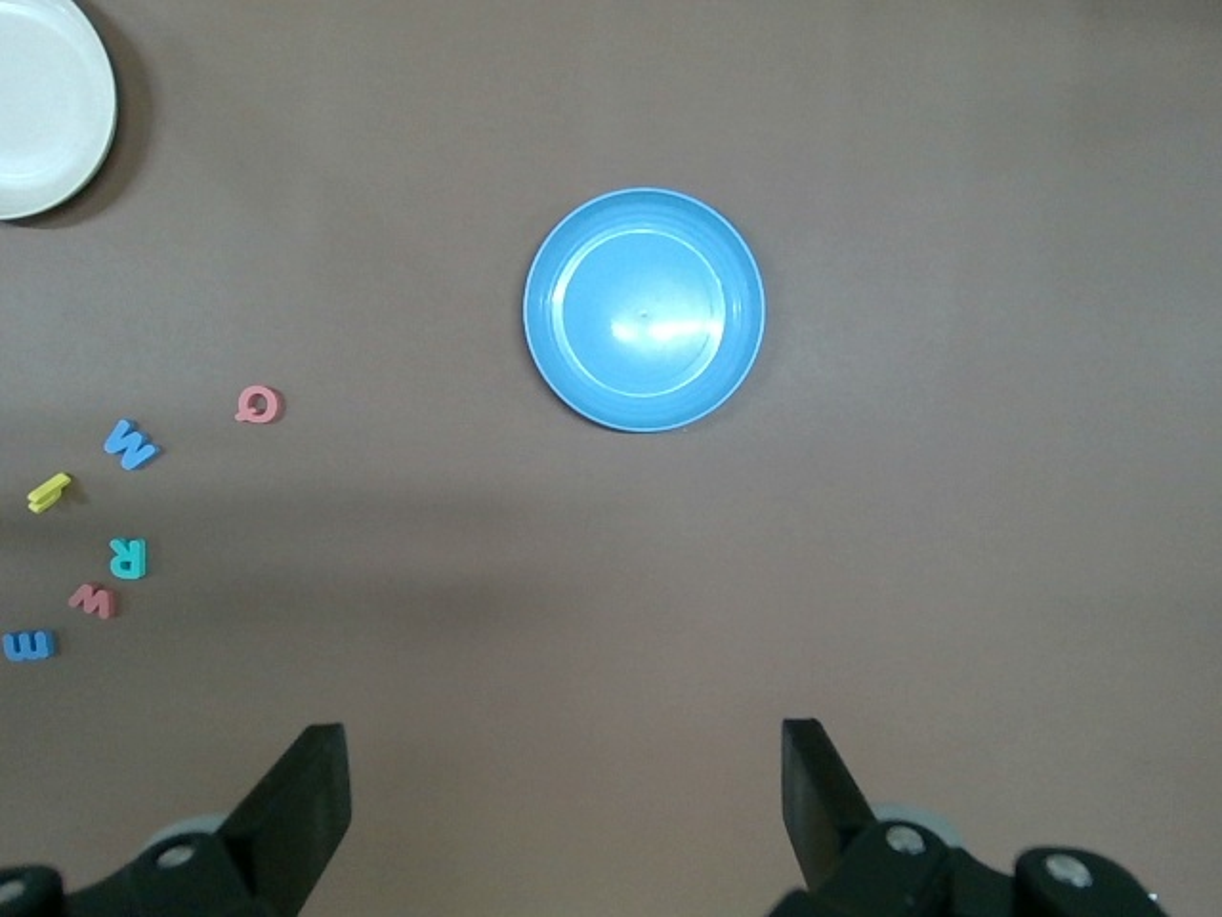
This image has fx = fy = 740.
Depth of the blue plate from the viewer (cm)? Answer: 62.2 cm.
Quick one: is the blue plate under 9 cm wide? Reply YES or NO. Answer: NO.
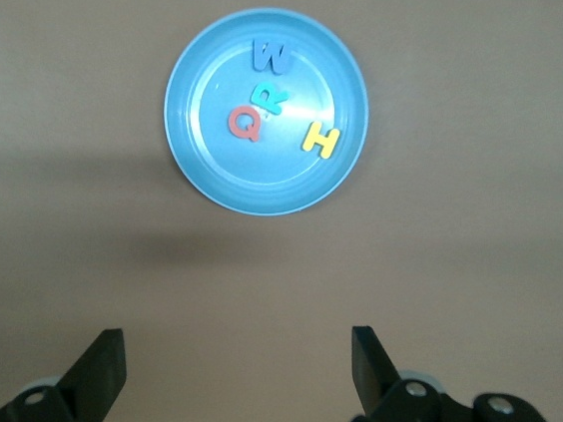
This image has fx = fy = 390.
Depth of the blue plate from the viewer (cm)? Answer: 38.3 cm.
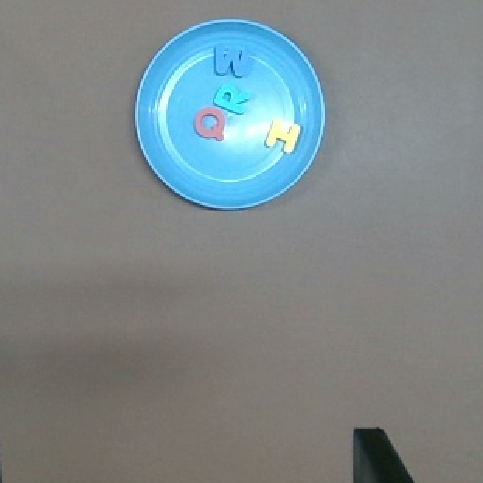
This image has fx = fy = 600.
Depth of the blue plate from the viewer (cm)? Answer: 64.4 cm.
